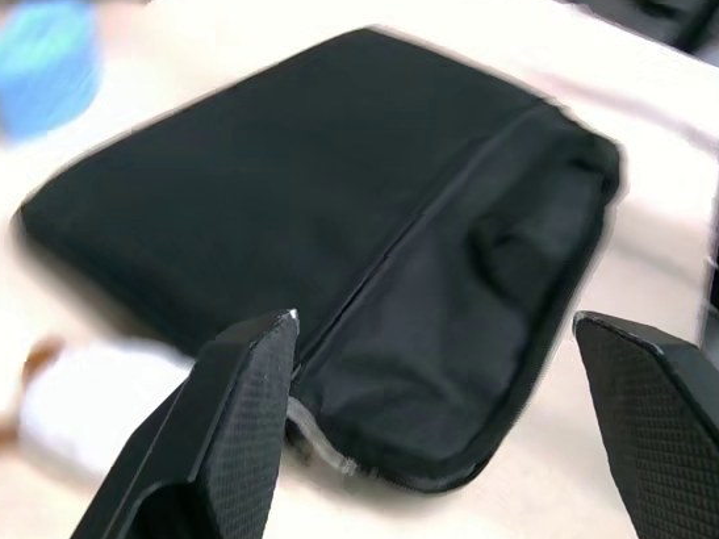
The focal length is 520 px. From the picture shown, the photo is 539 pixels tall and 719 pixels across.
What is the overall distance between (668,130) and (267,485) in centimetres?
54.1

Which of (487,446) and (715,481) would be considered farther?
(487,446)

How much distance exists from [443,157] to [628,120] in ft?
0.84

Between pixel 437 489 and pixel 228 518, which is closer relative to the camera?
pixel 228 518

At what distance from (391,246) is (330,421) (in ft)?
0.34

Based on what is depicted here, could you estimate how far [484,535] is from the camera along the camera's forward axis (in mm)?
221

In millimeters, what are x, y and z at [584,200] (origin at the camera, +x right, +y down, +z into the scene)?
(157, -48, 354)

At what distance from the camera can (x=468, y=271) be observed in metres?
0.30

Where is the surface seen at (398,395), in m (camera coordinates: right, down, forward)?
(0.018, 0.057, 0.237)

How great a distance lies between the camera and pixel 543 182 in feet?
1.16

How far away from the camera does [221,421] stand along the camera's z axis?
0.07 m

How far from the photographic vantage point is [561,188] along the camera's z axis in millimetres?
354

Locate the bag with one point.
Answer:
[292, 186]

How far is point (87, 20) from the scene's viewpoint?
41.7 cm

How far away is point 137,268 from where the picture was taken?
0.914 feet

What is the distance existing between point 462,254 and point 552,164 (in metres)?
0.12

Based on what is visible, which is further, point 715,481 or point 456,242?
point 456,242

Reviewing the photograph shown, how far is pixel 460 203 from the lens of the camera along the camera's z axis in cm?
32.3
